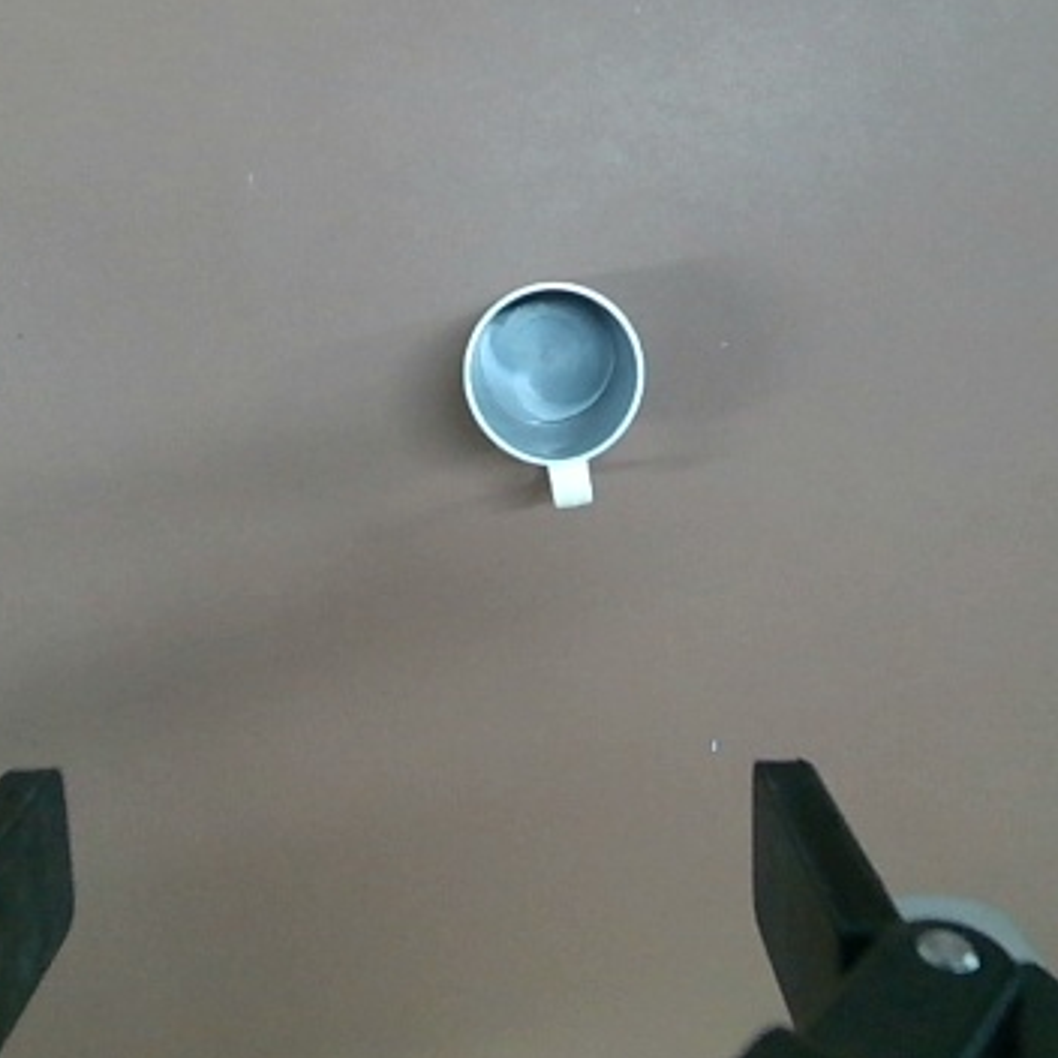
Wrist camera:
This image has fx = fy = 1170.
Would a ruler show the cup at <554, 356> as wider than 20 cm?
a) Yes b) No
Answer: b
